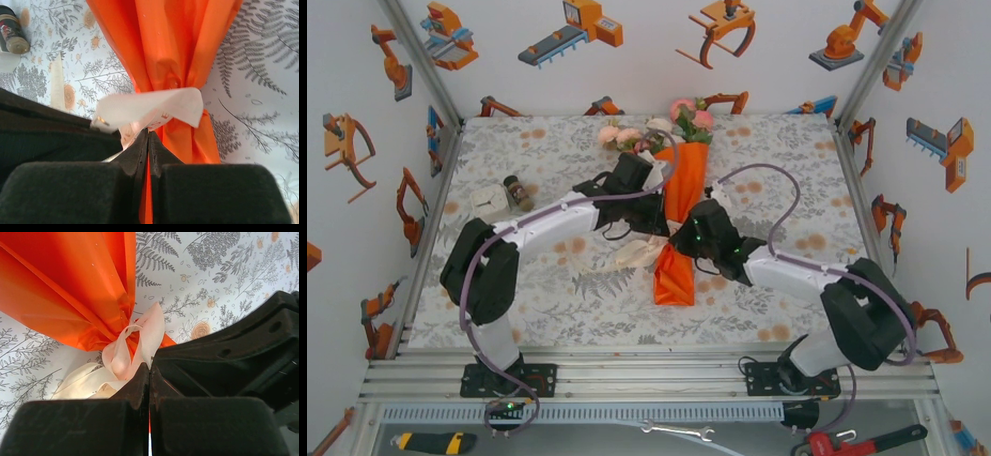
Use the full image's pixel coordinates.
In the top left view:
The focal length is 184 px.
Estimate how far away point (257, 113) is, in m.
0.17
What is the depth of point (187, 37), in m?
0.14
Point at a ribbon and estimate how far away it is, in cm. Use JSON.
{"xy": [154, 107], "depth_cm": 11.2}
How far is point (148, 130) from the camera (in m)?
0.14
